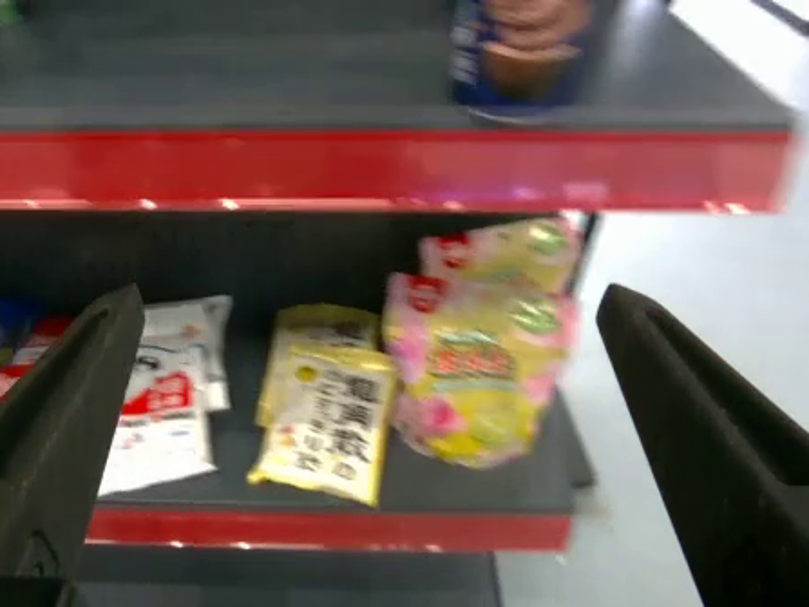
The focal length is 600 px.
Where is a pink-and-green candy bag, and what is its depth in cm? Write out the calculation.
Location: (480, 354)
Opposite edges: (396, 365), (554, 384)
Size in pixels = √((554 - 396)² + (384 - 365)²) = 159 px
Physical size ≈ 15.3 cm
Depth = focal length × physical size / size in pixels = 600 × 15.3 / 159 = 57.7 cm
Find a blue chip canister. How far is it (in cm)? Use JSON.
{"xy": [523, 44], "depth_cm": 27.7}
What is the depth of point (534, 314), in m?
0.546
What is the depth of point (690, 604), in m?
1.021
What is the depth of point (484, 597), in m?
0.945
